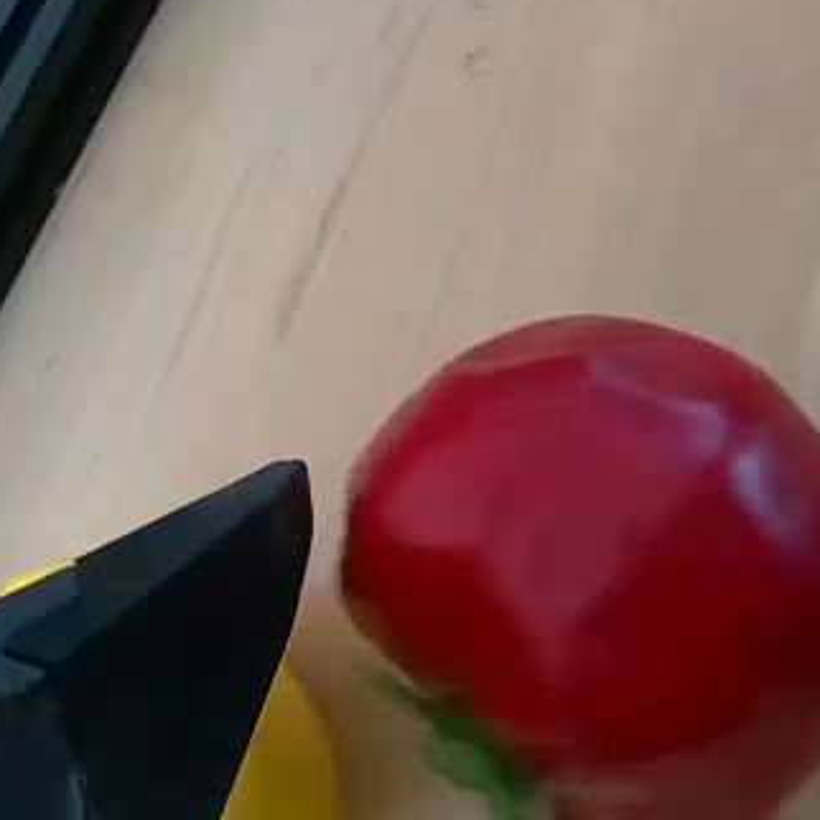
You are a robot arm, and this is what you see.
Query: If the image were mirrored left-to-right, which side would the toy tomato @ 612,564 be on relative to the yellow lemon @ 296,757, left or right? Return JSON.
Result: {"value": "left"}
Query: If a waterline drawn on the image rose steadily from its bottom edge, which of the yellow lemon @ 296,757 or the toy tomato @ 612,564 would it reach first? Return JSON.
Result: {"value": "the yellow lemon"}
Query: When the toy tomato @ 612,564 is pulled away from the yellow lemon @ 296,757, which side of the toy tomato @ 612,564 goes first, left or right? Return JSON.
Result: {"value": "right"}
